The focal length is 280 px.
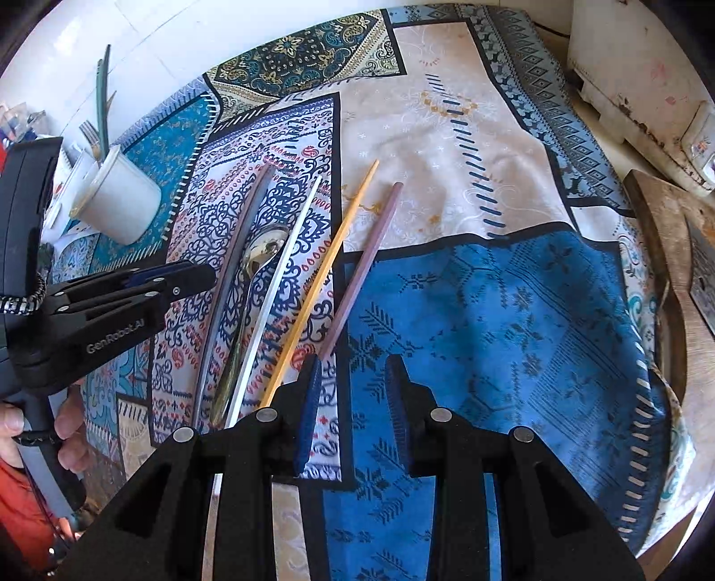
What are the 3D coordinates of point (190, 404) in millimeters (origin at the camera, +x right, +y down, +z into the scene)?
(-117, 79, 166)

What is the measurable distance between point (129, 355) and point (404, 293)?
25.3 cm

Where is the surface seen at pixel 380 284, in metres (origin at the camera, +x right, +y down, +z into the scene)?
(0.018, -0.007, 0.158)

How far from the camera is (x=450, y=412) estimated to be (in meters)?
0.076

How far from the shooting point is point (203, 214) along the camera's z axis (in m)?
0.221

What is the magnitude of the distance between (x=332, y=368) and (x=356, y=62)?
0.327 metres

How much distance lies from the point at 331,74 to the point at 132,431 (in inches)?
17.14

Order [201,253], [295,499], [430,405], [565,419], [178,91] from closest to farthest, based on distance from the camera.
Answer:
[430,405] < [565,419] < [295,499] < [201,253] < [178,91]

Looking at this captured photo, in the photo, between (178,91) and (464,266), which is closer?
(464,266)

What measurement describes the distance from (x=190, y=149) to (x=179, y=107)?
0.099 metres

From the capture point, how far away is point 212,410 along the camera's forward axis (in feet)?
0.519

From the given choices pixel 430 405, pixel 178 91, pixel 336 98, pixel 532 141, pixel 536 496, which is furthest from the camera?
pixel 178 91

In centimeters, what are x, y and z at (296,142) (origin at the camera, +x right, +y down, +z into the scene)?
(-4.8, -13.8, 21.9)

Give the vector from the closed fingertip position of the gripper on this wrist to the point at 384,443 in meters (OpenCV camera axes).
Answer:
(0.017, 0.042, 0.002)

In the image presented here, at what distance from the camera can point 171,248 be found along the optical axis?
0.717ft

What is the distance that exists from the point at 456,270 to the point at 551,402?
0.308 ft

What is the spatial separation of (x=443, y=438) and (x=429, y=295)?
92 millimetres

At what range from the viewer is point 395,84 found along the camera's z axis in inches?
8.53

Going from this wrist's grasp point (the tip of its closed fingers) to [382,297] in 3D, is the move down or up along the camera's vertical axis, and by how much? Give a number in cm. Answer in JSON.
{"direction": "up", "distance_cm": 3.5}

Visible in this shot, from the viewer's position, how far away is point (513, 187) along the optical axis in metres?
0.153

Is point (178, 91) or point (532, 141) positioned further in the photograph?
point (178, 91)

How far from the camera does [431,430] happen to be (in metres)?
0.072

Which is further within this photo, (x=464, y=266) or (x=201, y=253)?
(x=201, y=253)

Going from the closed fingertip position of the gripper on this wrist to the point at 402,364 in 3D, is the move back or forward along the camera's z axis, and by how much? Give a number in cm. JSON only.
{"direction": "back", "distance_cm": 2.2}

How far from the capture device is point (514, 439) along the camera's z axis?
0.061 meters

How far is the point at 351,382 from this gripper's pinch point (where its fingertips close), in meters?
0.020

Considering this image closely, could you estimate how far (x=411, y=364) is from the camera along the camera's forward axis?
140 mm
